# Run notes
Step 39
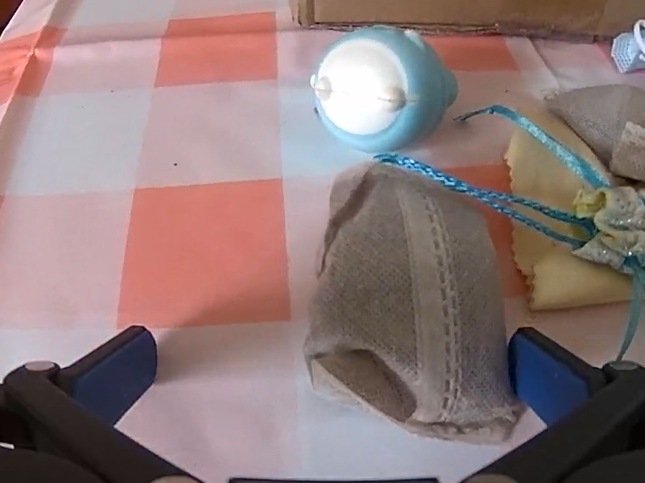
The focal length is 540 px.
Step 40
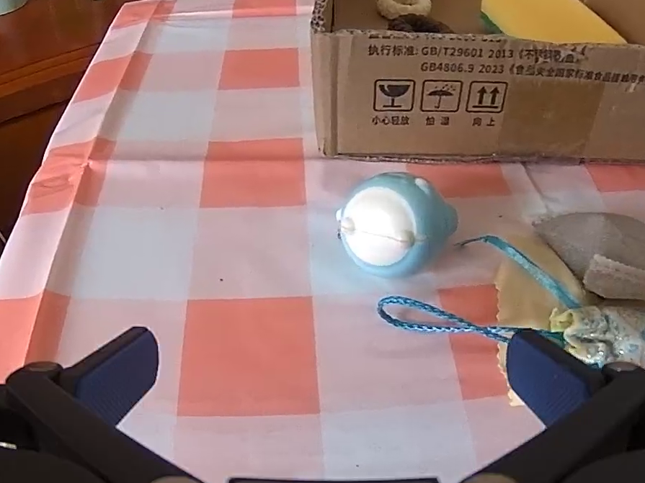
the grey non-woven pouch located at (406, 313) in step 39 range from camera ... 13.1 cm
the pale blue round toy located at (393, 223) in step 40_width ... 4.4 cm
